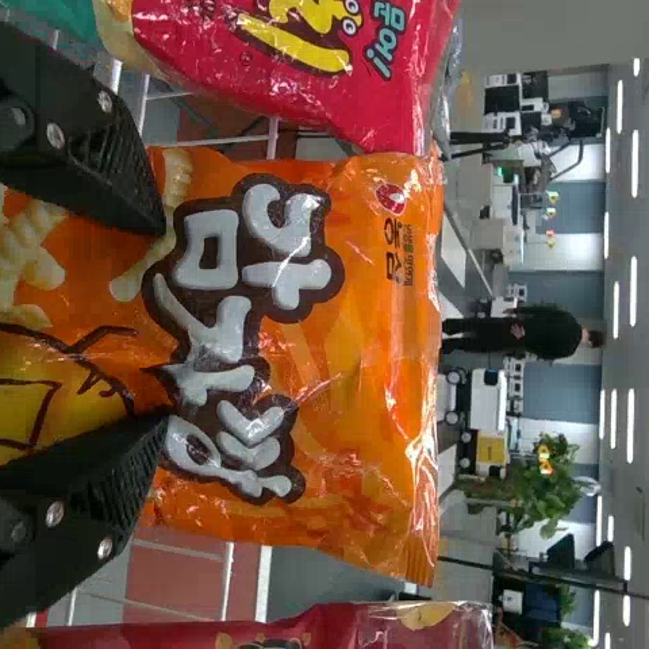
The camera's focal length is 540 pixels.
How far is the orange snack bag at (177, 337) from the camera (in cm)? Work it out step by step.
Real size ≈ 12.4 cm
Edges: (175, 526), (180, 148)
Size in the image = sqrt((180 - 175)^2 + (526 - 148)^2) = 378 px
Depth = focal length * real size / size in the image = 540 * 12.4 / 378 = 17.7 cm
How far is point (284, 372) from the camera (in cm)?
16.1
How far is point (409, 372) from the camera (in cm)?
17.7
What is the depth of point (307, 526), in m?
0.175
